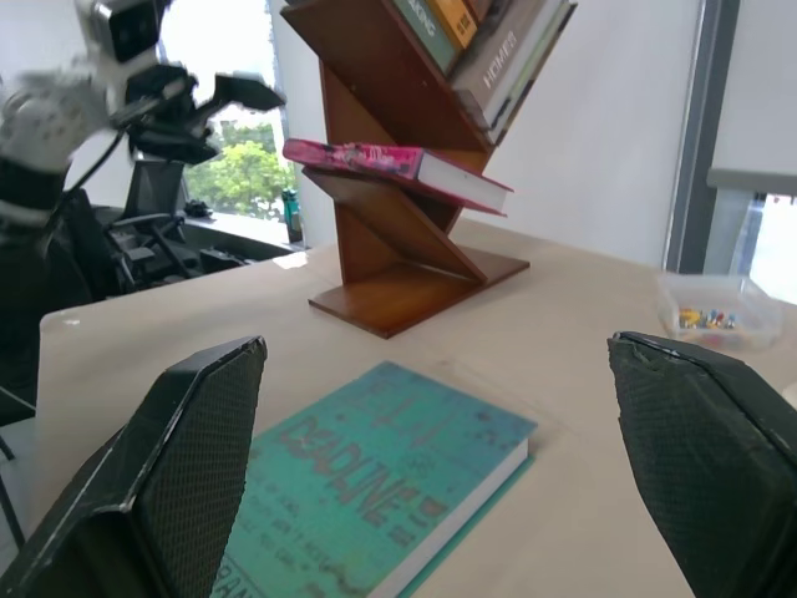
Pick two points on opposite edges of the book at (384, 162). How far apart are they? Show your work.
Actual size ≈ 24.0 cm
Opposite edges: (294, 139), (508, 194)
Size in pixels = sqrt((508 - 294)^2 + (194 - 139)^2) = 221 px
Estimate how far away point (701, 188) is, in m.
0.764
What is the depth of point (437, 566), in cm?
27.6
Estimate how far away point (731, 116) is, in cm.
72.8
